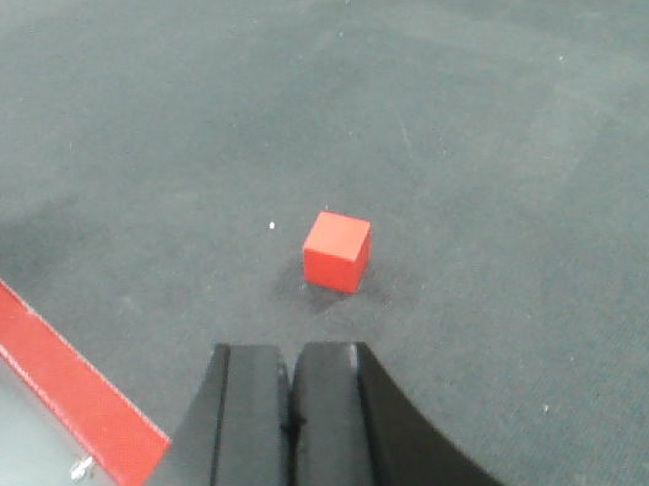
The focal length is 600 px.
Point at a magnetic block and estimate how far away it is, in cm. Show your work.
Pixel: (337, 246)
Edge pixels: (326, 286), (346, 216)
Size in the image = √((346 − 326)² + (286 − 216)²) = 73 px
True size ≈ 4.7 cm
Depth = focal length × true size / size in the image = 600 × 4.7 / 73 = 38.6 cm
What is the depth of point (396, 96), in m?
0.544
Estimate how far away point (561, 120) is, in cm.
50.3
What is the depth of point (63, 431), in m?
0.353
